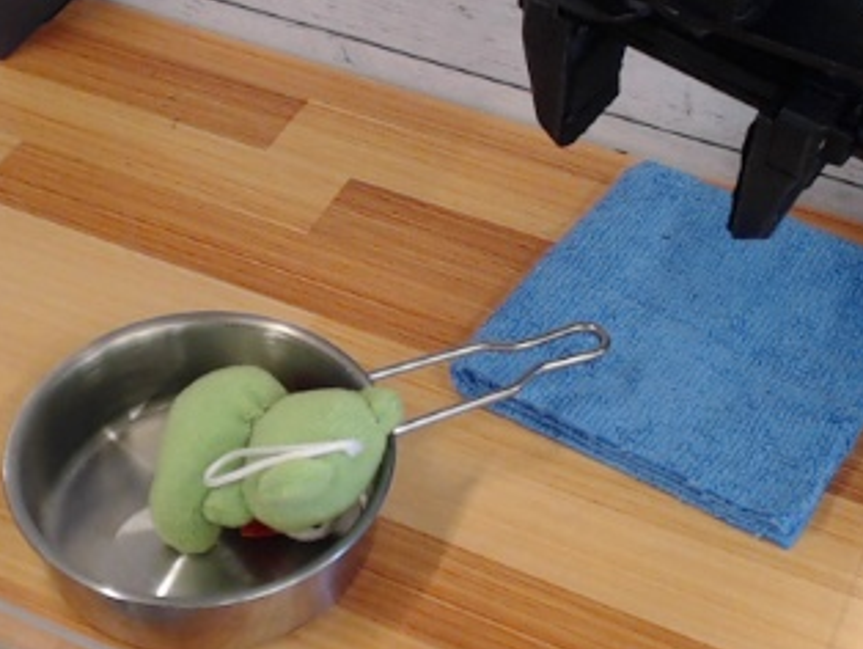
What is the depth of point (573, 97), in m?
0.422
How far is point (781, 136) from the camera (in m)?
0.376
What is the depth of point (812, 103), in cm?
37.3
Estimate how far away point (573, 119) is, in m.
0.430
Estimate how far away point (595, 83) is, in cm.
43.0
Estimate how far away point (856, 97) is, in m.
0.379
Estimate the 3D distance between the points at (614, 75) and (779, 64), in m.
0.062
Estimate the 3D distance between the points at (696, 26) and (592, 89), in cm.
6.1
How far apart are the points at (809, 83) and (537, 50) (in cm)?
7.0
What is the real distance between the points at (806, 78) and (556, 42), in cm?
6.3
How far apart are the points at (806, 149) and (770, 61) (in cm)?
2.5
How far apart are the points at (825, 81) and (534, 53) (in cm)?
7.4
